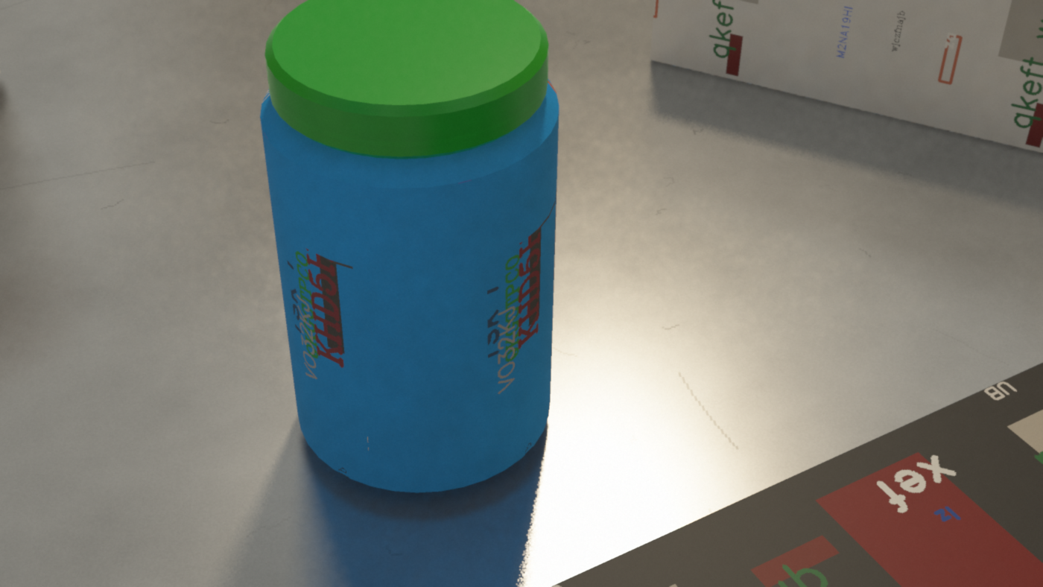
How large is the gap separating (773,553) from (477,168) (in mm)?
127

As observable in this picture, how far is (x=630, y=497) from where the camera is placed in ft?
1.326

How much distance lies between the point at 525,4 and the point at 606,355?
9.95 inches

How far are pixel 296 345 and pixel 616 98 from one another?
0.242 m

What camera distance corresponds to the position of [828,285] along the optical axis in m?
0.484

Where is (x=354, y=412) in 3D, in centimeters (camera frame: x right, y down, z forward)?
(-4.6, 3.3, 38.2)

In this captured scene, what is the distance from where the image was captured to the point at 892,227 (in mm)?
512

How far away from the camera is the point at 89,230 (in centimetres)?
50.6

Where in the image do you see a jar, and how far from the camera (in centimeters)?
[415, 232], 34.0 centimeters

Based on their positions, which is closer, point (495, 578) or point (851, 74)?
point (495, 578)

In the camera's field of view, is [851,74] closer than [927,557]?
No

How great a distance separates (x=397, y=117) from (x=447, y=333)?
0.065 m

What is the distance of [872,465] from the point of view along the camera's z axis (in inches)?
15.17

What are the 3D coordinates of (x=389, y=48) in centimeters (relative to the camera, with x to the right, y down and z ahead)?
(-3.3, -6.1, 34.4)

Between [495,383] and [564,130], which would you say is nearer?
[495,383]

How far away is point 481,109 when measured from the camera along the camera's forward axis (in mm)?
328

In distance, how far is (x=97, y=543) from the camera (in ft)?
1.276

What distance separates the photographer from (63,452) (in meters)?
0.417
